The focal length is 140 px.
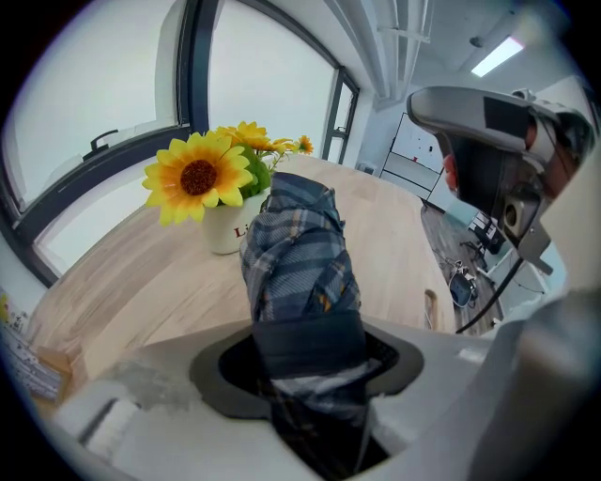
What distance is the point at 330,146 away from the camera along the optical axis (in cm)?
168.9

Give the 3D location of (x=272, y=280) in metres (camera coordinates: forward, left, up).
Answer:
(0.076, 0.017, -0.021)

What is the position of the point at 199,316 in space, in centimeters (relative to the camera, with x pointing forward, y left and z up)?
(13.7, 12.4, -8.9)

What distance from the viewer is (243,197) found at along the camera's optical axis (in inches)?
7.25

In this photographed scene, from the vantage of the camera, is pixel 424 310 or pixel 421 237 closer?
pixel 424 310

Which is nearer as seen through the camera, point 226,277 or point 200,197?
point 200,197

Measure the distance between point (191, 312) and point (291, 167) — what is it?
2.000 ft

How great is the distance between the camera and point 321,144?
1.62m

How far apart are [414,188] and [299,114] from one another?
2.75m

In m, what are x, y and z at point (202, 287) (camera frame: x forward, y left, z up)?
(0.163, 0.136, -0.061)

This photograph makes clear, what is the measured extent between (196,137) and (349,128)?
2.79 m

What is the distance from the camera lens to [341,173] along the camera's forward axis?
610 mm

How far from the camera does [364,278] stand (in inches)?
8.36

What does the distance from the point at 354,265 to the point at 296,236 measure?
181 mm

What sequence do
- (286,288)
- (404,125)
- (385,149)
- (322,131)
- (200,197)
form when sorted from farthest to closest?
(385,149), (404,125), (322,131), (200,197), (286,288)

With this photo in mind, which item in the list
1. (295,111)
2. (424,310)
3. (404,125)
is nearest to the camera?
(424,310)

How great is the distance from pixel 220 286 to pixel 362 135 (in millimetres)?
2822

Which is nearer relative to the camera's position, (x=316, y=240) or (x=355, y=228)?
(x=316, y=240)

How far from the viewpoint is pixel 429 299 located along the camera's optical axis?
0.19 m

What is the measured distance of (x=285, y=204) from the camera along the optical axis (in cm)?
8.8

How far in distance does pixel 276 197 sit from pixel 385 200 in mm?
496

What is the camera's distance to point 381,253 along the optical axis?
259 mm

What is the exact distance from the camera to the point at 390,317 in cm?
16.8
